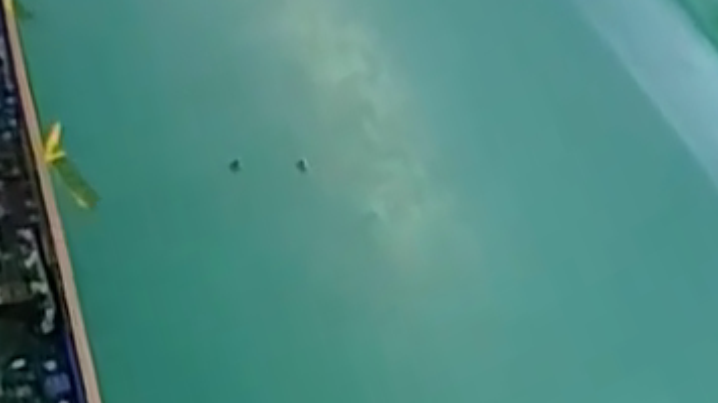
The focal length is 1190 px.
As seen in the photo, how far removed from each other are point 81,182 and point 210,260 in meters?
0.062

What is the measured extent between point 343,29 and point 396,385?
18.0cm

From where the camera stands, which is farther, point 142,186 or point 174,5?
point 174,5

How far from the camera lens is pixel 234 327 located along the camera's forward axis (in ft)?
1.377

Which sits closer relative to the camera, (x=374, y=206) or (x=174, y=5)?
(x=374, y=206)

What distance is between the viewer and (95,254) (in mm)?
434

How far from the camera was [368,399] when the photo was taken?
0.406 metres

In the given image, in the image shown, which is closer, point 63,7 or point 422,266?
point 422,266

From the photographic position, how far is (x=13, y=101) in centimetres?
62.3

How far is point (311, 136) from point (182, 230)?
0.067 meters

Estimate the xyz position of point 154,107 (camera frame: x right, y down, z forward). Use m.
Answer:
(-0.084, -0.038, 0.482)

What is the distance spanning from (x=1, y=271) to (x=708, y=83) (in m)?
0.327

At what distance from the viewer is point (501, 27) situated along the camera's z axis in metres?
0.511

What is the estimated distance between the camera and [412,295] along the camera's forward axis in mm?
435

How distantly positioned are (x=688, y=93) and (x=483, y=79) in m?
0.087

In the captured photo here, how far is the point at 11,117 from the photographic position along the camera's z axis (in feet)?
2.017

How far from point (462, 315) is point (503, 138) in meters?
0.081

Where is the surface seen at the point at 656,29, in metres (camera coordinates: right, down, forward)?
(0.132, -0.077, 0.533)

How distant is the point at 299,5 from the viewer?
0.528m

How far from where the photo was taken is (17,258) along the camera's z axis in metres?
0.553

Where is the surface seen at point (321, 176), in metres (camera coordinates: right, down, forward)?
(-0.015, -0.010, 0.465)
